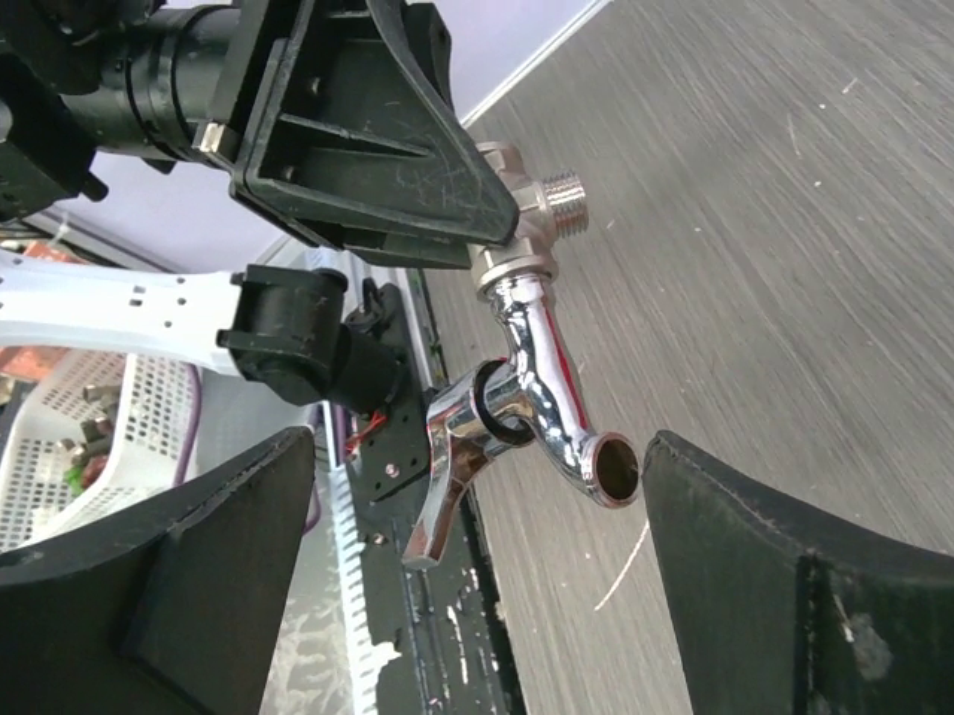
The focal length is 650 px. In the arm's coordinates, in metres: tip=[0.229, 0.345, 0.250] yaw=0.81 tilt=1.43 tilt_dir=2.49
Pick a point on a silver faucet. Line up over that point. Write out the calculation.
Silver faucet: pixel (510, 405)
Where the gripper would land: (765, 594)
Error right in the image ≈ -0.007 m
Error up in the image ≈ 0.021 m
Image right, in the arm's axes = (cos(yaw), sin(yaw)) = (cos(0.81), sin(0.81)) = (0.689, 0.724)
Image up, in the arm's axes = (-sin(yaw), cos(yaw)) = (-0.724, 0.689)
Move = error right × image right + error up × image up = -0.007 × (0.689, 0.724) + 0.021 × (-0.724, 0.689) = (-0.020, 0.009) m
Goal = tip + move = (0.229, 0.345) + (-0.020, 0.009) = (0.209, 0.354) m
Length of the move = √((-0.020)² + 0.009²) = 0.022 m
Lined up before moving (within 0.02 m)? 0.022 ≥ 0.02, so no
